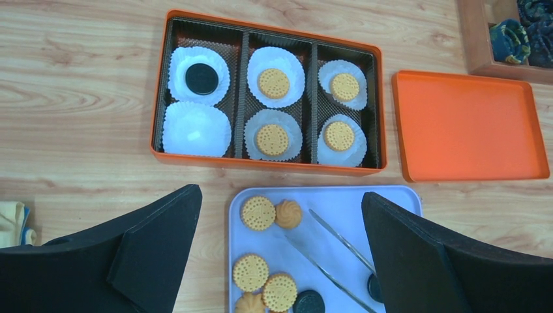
What is the depth gap between the gripper fingertips and the black cookie at (200, 77), along the approach direction only?
approximately 263 mm
For alignment with the yellow cloth at (12, 208), is a rightward move of the end effector required? Write 1 for yes and 0 for no.
0
How far am I from the orange box at (233, 36), measured at the fingertips?
approximately 333 mm
How distant is the golden cookie at (344, 84) from the gripper fingertips?
approximately 353 mm
Does the TCP fall short of the yellow cloth at (12, 208) after 30 mm along its heading? Write 1 for yes and 0 for no.
1
Would lining up on the black cookie at (200, 77) mean heading right? Write 1 for yes and 0 for no.
0
